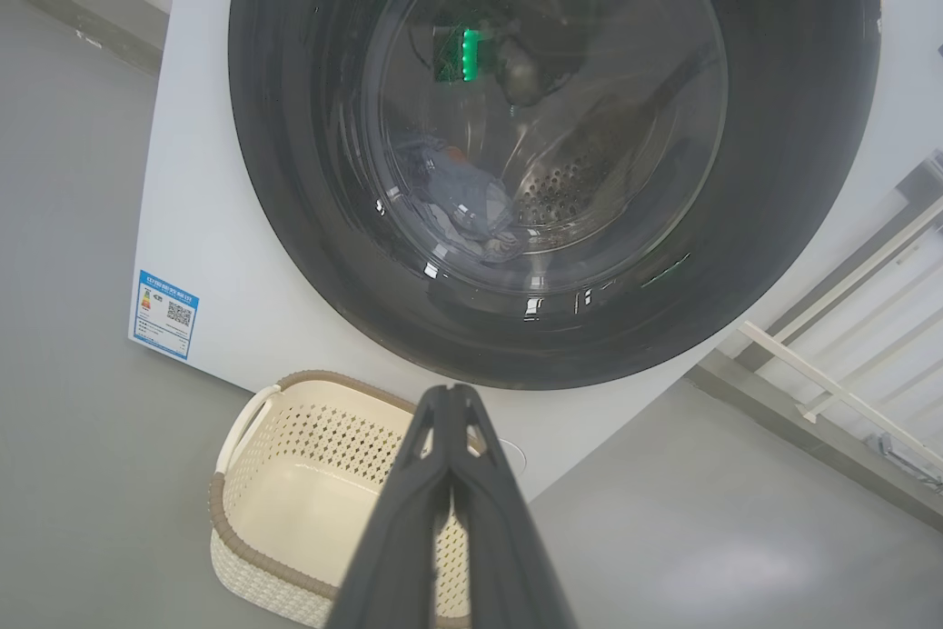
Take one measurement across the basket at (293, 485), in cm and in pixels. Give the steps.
Real size ≈ 24.5 cm
Edges: (245, 599), (341, 375)
Apparent size = √((341 - 245)² + (599 - 375)²) = 244 px
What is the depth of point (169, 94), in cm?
37.7
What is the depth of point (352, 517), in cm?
57.3
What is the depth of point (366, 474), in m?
0.609
